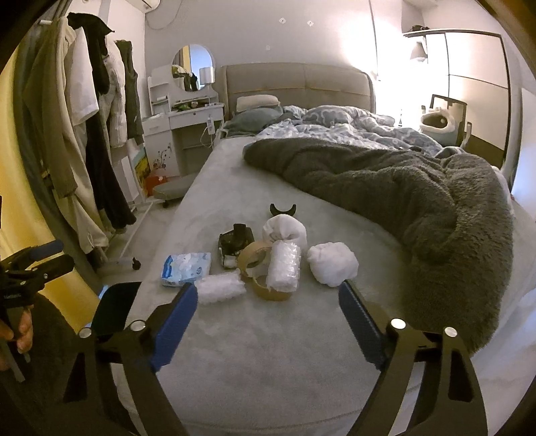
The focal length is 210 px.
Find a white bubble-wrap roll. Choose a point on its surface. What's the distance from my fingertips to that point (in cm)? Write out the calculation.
Where the fingertips would meet: at (269, 282), depth ≈ 12.9 cm
White bubble-wrap roll: at (283, 270), depth ≈ 22.4 cm
Forward = object depth - fingertip depth = 22.4 - 12.9 = 9.5 cm
Right of the fingertips ≈ 1.7 cm
Down from the fingertips ≈ 1.2 cm
Total distance = √(forward² + right² + down²) = √(9.5² + 1.7² + 1.2²) = 9.7 cm
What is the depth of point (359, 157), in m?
0.478
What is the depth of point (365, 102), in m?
1.654
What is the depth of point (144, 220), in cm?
127.5
